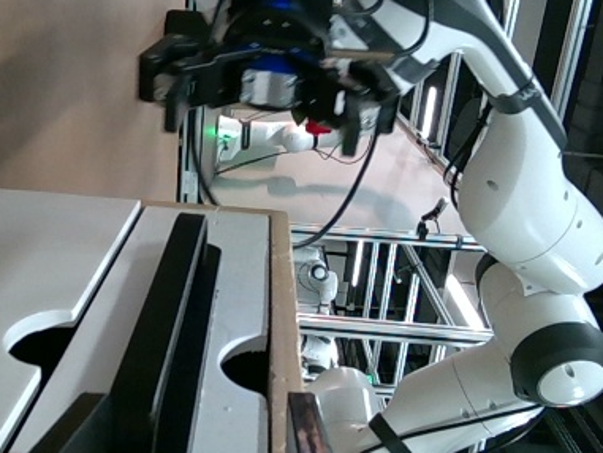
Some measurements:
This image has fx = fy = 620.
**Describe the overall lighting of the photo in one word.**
Indoor

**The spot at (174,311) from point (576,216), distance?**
58.9 cm

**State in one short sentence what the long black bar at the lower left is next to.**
The long black bar is next to a white panel with a curved cutout.

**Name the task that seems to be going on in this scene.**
robot arm manipulation, exact task unclear

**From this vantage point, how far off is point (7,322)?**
24.2 cm

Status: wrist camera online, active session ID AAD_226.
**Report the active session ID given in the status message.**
AAD_226

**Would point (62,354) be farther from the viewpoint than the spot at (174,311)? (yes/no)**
yes

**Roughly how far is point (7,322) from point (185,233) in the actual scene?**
8.3 cm

